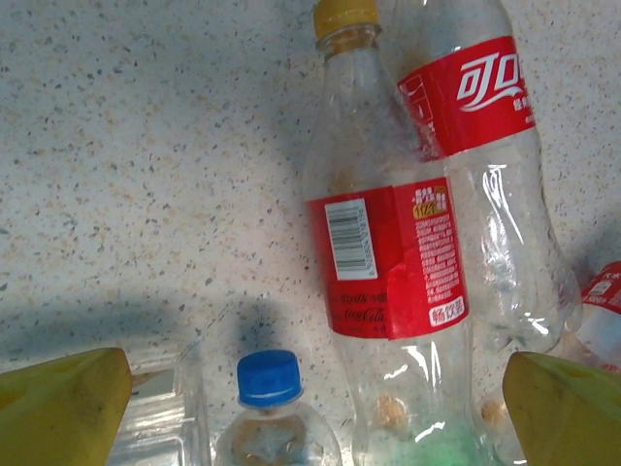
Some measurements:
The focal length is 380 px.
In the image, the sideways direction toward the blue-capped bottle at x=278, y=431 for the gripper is left.
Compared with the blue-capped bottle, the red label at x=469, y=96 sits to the right in the photo.
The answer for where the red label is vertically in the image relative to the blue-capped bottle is up.
